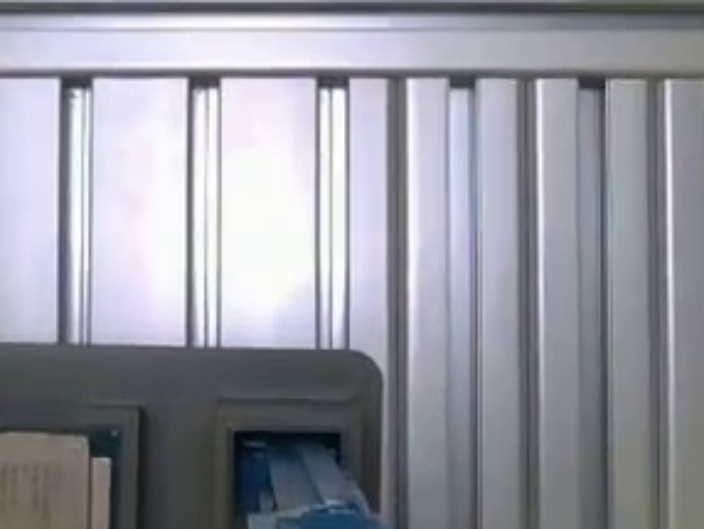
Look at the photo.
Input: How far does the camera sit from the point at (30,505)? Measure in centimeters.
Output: 26.1
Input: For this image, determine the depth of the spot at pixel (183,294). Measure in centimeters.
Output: 29.2
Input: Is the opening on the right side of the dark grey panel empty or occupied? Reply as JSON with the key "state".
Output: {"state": "occupied"}
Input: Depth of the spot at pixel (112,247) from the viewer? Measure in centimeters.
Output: 29.1
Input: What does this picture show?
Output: A dark grey panel with recessed openings, one with something blue in it and another with something pale, sits in front of a ribbed, silvery metal-looking surface.
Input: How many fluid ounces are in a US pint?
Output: 16 fluid ounces
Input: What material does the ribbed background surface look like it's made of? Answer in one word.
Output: Metal
